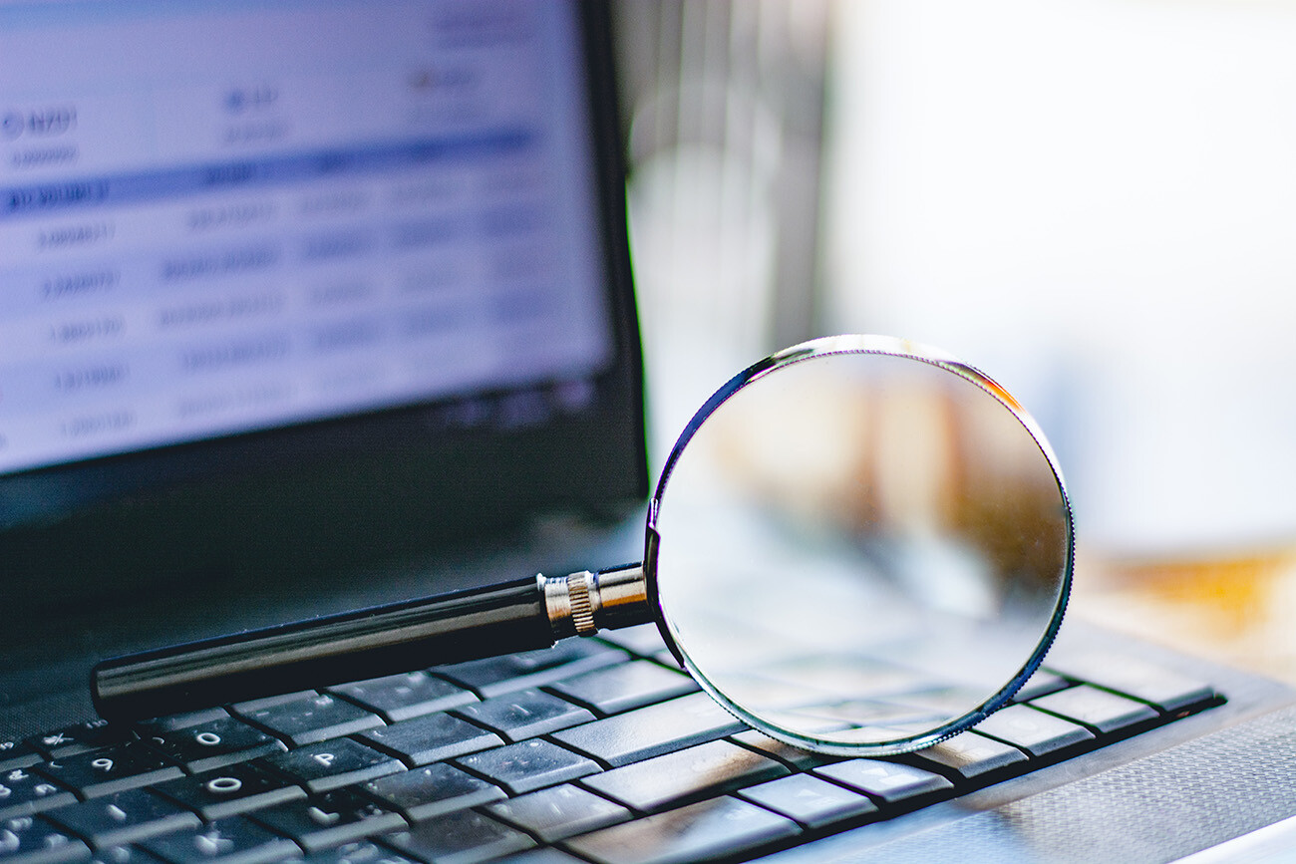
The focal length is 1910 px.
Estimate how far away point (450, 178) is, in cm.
39.6
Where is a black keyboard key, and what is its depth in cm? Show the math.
Position in the image: (685, 774)
Opposite edges: (586, 785), (783, 764)
Size in pixels = sqrt((783 - 586)^2 + (785 - 764)^2) = 198 px
Real size: about 3.0 cm
Depth = focal length * real size / size in pixels = 1910 * 3.0 / 198 = 28.9 cm
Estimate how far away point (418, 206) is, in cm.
39.4
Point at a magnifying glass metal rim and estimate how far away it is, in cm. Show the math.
Position in the image: (860, 350)
Opposite edges: (849, 338), (864, 754)
Size in pixels = sqrt((864 - 849)^2 + (754 - 338)^2) = 416 px
Real size: about 6.9 cm
Depth = focal length * real size / size in pixels = 1910 * 6.9 / 416 = 31.7 cm
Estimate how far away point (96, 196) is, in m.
0.36
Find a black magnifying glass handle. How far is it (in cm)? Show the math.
Position in the image: (371, 642)
Opposite edges: (91, 692), (647, 591)
Size in pixels = sqrt((647 - 91)^2 + (692 - 591)^2) = 565 px
Real size: about 9.2 cm
Depth = focal length * real size / size in pixels = 1910 * 9.2 / 565 = 31.1 cm
